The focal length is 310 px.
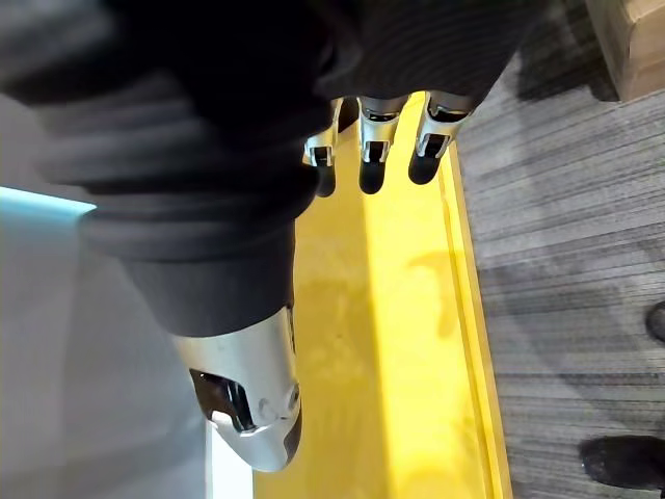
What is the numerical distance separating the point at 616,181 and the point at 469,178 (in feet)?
0.725

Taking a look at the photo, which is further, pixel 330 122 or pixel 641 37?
pixel 641 37

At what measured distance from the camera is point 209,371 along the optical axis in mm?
75

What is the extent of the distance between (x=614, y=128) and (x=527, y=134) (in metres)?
0.122

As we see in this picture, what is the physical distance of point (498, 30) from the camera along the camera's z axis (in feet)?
0.228

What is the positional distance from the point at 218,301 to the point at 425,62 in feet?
0.234

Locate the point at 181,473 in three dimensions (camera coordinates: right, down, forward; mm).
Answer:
(-361, 544, 802)

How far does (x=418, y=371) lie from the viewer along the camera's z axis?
0.428 meters

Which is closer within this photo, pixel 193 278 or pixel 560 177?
pixel 193 278

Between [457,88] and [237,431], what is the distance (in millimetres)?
115

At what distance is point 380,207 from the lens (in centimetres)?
49.6

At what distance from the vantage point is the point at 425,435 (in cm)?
41.2

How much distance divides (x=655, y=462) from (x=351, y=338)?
0.453 m

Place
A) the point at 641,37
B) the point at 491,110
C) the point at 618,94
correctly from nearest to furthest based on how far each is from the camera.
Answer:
1. the point at 641,37
2. the point at 618,94
3. the point at 491,110

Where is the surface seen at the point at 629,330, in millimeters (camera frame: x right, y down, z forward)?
(450, 104, 462)

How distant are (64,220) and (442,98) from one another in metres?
0.881

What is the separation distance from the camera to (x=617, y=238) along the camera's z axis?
1.582 ft

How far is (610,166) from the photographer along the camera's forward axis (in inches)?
19.53

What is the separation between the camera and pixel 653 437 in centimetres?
42.9

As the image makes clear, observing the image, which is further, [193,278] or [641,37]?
[641,37]

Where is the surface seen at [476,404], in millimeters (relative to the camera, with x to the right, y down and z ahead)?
(184, 176, 382)

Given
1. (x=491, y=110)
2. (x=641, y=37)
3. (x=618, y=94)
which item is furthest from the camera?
(x=491, y=110)

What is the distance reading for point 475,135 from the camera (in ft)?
2.065
